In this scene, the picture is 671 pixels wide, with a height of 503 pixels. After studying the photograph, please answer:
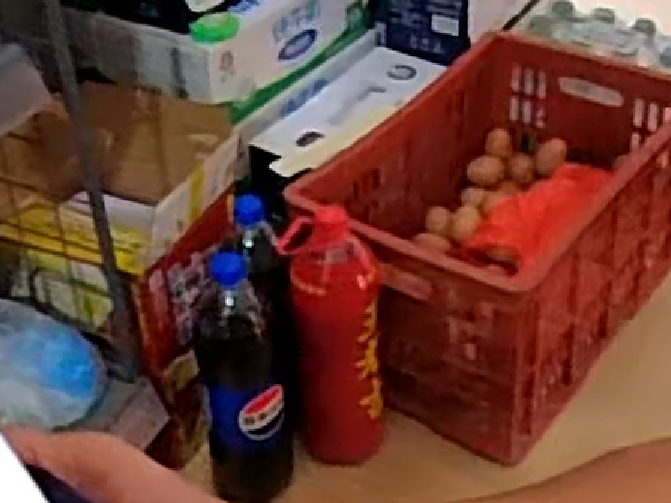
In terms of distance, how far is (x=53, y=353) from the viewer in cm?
110.9

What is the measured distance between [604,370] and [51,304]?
2.010 ft

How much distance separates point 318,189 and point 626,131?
1.503ft

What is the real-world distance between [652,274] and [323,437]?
0.466 m

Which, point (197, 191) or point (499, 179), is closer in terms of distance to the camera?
point (197, 191)

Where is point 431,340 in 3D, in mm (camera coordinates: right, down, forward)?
(102, 93, 1228)

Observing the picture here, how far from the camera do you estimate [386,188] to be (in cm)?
142.8

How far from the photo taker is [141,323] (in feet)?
3.701

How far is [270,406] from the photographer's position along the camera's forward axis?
1131mm

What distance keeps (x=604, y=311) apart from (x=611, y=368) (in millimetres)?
64

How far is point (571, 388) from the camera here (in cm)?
128.8

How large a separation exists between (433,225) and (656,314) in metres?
0.285

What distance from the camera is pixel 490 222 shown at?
1.409 metres

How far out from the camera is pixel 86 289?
112.3 centimetres

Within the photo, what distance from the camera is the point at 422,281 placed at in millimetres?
1167

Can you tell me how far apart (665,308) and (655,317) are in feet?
0.066

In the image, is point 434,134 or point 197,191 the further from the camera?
point 434,134

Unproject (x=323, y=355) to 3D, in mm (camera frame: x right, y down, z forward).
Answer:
(-13, 105, 1171)

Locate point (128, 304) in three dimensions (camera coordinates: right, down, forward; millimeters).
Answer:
(-209, 52, 1130)

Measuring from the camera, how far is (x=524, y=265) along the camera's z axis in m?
1.361
